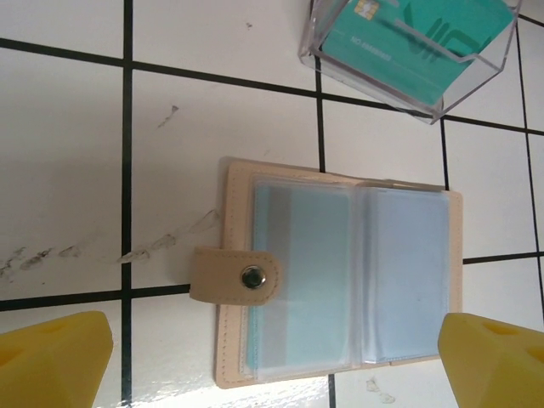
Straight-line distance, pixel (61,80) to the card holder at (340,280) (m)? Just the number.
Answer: 0.156
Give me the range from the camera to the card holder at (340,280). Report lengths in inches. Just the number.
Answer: 6.9
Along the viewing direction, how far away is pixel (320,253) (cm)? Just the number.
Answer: 17.2
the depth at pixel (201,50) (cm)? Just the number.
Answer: 16.1
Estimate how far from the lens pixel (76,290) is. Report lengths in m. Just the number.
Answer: 0.132
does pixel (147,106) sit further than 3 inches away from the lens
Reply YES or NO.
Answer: YES
